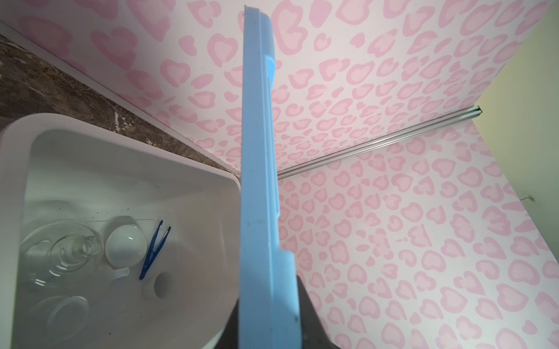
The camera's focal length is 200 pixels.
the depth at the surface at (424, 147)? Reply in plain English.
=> I'd say 80.0 cm.
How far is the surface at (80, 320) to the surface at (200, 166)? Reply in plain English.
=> About 21.4 cm apart.
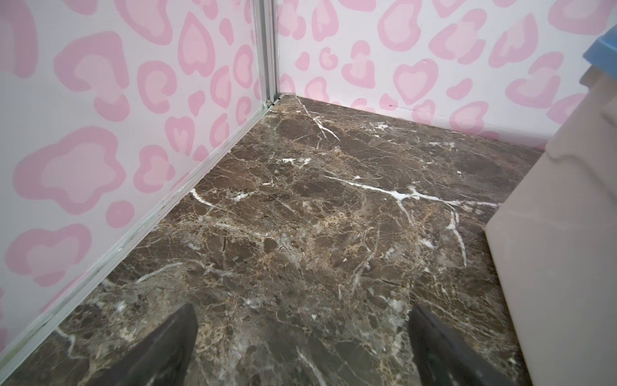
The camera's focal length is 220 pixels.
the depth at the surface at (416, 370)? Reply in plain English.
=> I'd say 16.7 cm.
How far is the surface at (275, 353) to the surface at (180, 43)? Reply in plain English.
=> About 35.9 cm apart.
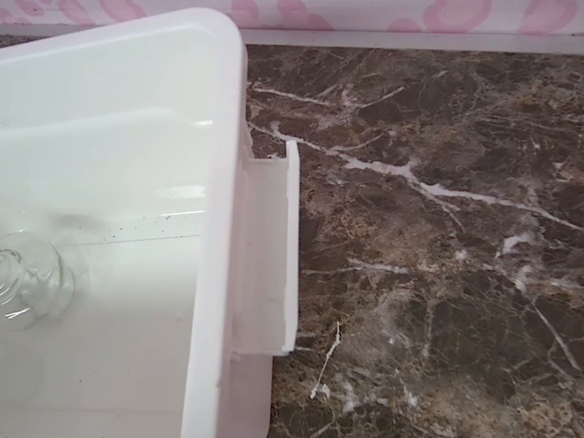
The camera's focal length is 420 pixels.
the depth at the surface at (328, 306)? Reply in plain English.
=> I'd say 32.3 cm.
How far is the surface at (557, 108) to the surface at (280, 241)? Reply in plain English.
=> About 28.8 cm apart.
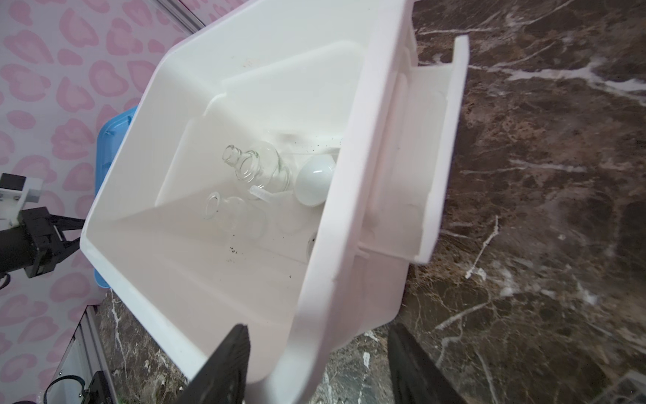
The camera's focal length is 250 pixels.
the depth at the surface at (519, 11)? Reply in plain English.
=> I'd say 25.5 cm.
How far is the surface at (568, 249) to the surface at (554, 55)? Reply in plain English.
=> About 16.3 cm apart.
